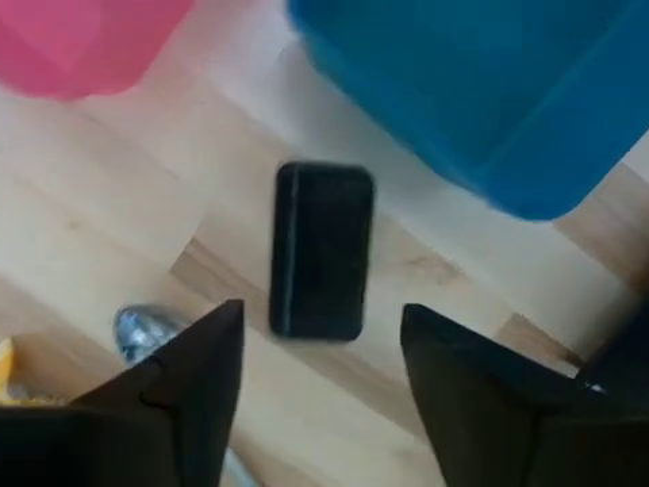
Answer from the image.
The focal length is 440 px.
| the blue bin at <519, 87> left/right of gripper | right |
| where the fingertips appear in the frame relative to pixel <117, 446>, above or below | above |
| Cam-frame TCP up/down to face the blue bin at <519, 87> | up |
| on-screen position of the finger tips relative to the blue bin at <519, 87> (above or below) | below |
